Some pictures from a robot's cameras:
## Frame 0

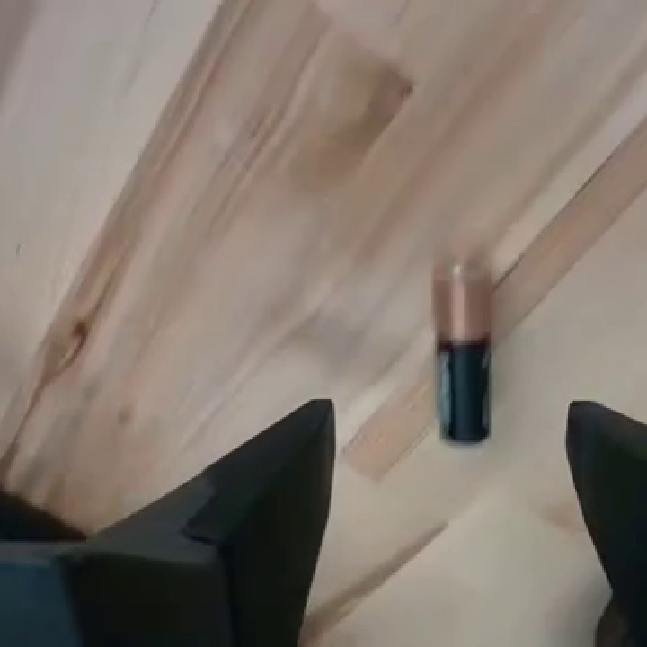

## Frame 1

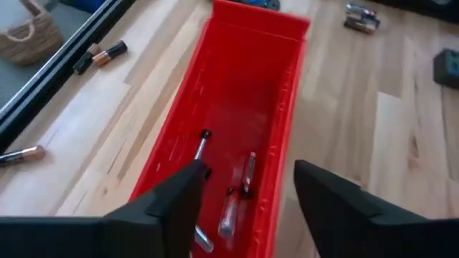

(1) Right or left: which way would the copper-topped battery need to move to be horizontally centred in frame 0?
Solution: left
